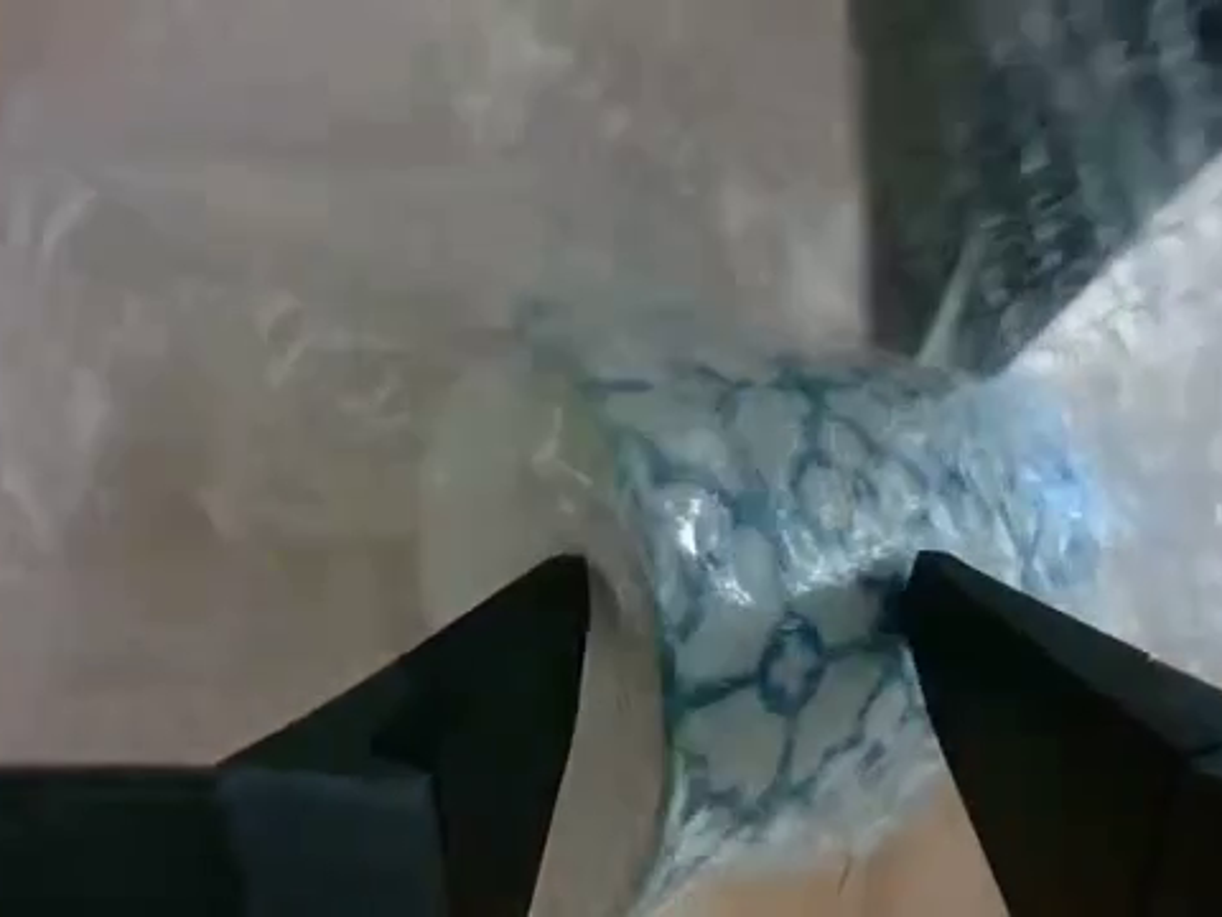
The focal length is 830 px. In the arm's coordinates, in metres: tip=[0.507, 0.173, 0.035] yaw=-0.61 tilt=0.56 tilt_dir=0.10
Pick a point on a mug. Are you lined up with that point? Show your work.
Mug: pixel (759, 640)
Going straight down, the gripper lands at: (775, 602)
Gap right in the image ≈ -0.010 m
Gap up in the image ≈ -0.002 m
Image right, in the arm's axes = (cos(yaw), sin(yaw)) = (cos(-0.61), sin(-0.61)) = (0.820, -0.573)
Image up, in the arm's axes = (-sin(yaw), cos(yaw)) = (0.573, 0.820)
Move = gap right × image right + gap up × image up = -0.010 × (0.820, -0.573) + (-0.002) × (0.573, 0.820) = (-0.009, 0.004) m
Goal = tip + move = (0.507, 0.173) + (-0.009, 0.004) = (0.498, 0.177) m
Length of the move = √((-0.009)² + 0.004²) = 0.010 m
Lined up (within 0.02 m)? 0.010 < 0.02, so yes
